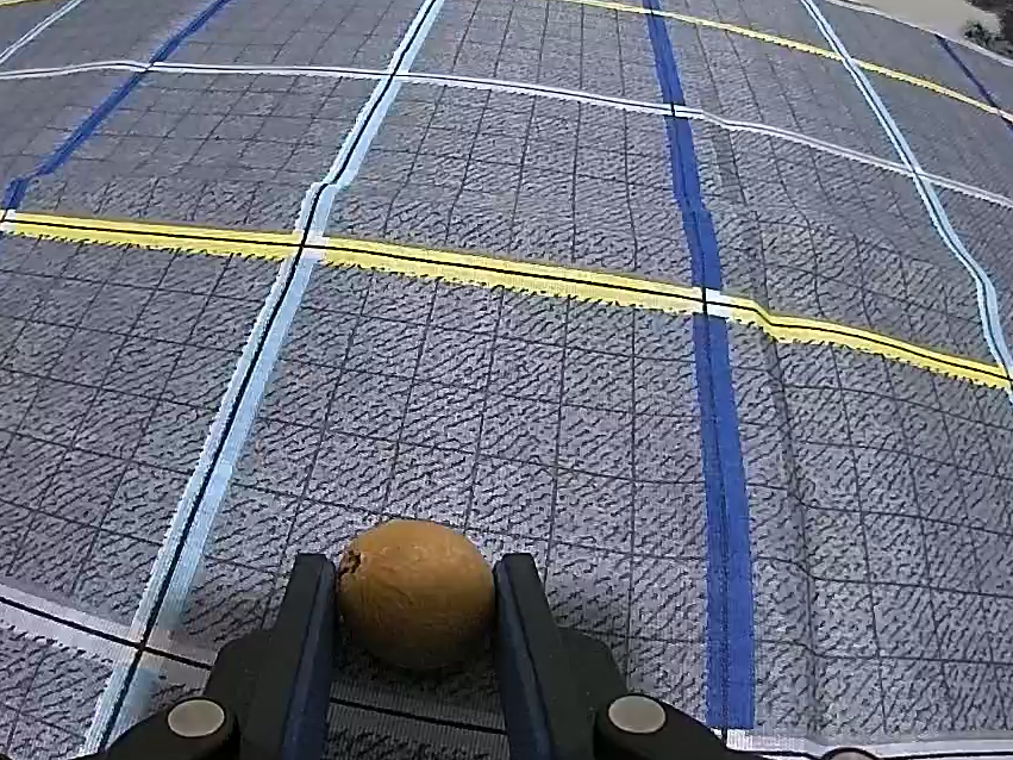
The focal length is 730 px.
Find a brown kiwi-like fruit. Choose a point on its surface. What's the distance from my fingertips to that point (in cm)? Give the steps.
Where the fingertips would meet: at (414, 593), depth ~ 12.9 cm
Brown kiwi-like fruit: at (412, 584), depth ~ 10.8 cm
Forward = object depth - fingertip depth = 10.8 - 12.9 = -2.1 cm
Right of the fingertips ~ -0.1 cm
Down from the fingertips ~ -0.8 cm
Distance = sqrt(forward**2 + right**2 + down**2) = sqrt((-2.1)**2 + (-0.1)**2 + (-0.8)**2) = 2.2 cm
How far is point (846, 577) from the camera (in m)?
0.126
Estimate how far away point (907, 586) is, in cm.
12.3
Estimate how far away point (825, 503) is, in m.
0.137
